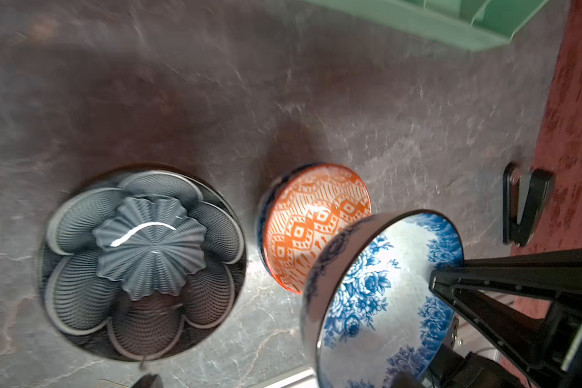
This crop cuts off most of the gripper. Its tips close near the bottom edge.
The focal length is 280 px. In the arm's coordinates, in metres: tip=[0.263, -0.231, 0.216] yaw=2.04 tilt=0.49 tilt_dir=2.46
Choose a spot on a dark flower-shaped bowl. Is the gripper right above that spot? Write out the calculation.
Dark flower-shaped bowl: pixel (145, 258)
Spot straight below the gripper: (197, 254)
Offset right in the image: about -0.037 m
Offset up in the image: about 0.001 m
Image right, in the arm's axes = (cos(yaw), sin(yaw)) = (cos(2.04), sin(2.04)) = (-0.452, 0.892)
Image up, in the arm's axes = (-sin(yaw), cos(yaw)) = (-0.892, -0.452)
Move = offset right * image right + offset up * image up = -0.037 * (-0.452, 0.892) + 0.001 * (-0.892, -0.452) = (0.016, -0.033) m
Goal = tip + move = (0.263, -0.231) + (0.016, -0.033) = (0.279, -0.264) m
Length of the move = sqrt(0.016^2 + (-0.033)^2) = 0.037 m
Lined up (within 0.02 m)? 0.037 >= 0.02, so no
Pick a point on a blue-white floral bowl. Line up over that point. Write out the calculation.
Blue-white floral bowl: pixel (379, 309)
Spot straight below the gripper: (197, 254)
Offset right in the image: about 0.112 m
Offset up in the image: about -0.033 m
Image right, in the arm's axes = (cos(yaw), sin(yaw)) = (cos(2.04), sin(2.04)) = (-0.452, 0.892)
Image up, in the arm's axes = (-sin(yaw), cos(yaw)) = (-0.892, -0.452)
Move = offset right * image right + offset up * image up = 0.112 * (-0.452, 0.892) + (-0.033) * (-0.892, -0.452) = (-0.021, 0.115) m
Goal = tip + move = (0.263, -0.231) + (-0.021, 0.115) = (0.242, -0.116) m
Length of the move = sqrt((-0.021)^2 + 0.115^2) = 0.117 m
Lined up before moving (within 0.02 m)? 0.117 >= 0.02, so no
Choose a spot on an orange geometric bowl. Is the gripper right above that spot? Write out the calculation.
Orange geometric bowl: pixel (306, 224)
Spot straight below the gripper: (197, 254)
Offset right in the image: about 0.126 m
Offset up in the image: about -0.004 m
Image right, in the arm's axes = (cos(yaw), sin(yaw)) = (cos(2.04), sin(2.04)) = (-0.452, 0.892)
Image up, in the arm's axes = (-sin(yaw), cos(yaw)) = (-0.892, -0.452)
Move = offset right * image right + offset up * image up = 0.126 * (-0.452, 0.892) + (-0.004) * (-0.892, -0.452) = (-0.053, 0.114) m
Goal = tip + move = (0.263, -0.231) + (-0.053, 0.114) = (0.210, -0.117) m
Length of the move = sqrt((-0.053)^2 + 0.114^2) = 0.126 m
Lined up (within 0.02 m)? 0.126 >= 0.02, so no
